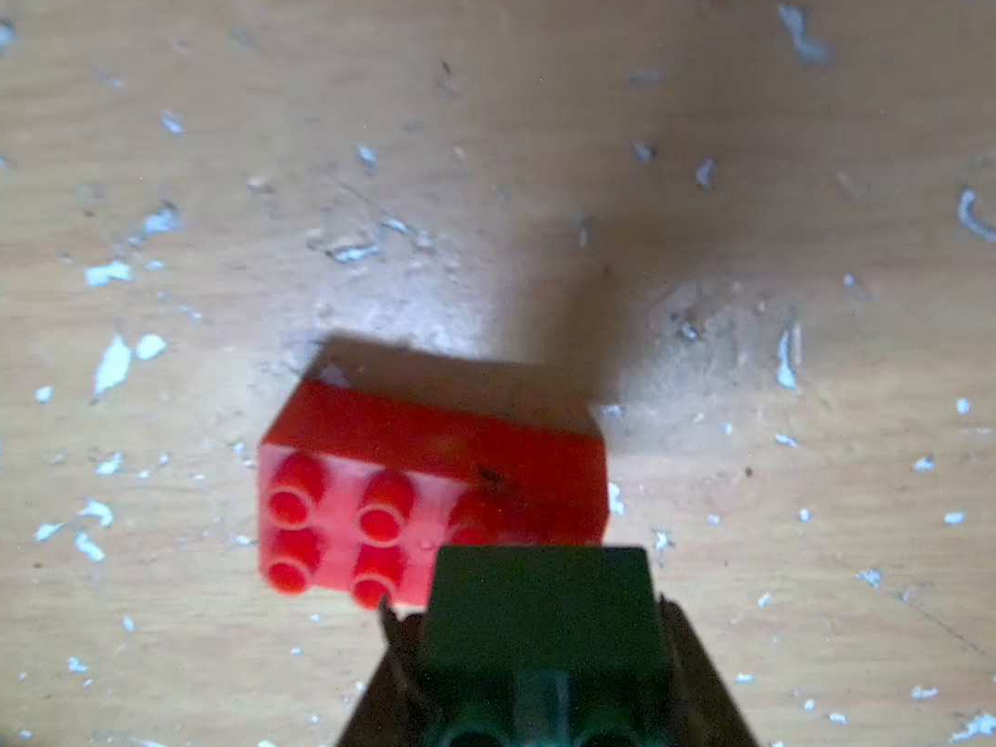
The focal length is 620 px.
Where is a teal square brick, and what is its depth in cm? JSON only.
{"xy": [544, 660], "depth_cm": 7.4}
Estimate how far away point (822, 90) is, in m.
0.097
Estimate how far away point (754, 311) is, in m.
0.113
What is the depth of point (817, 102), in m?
0.098
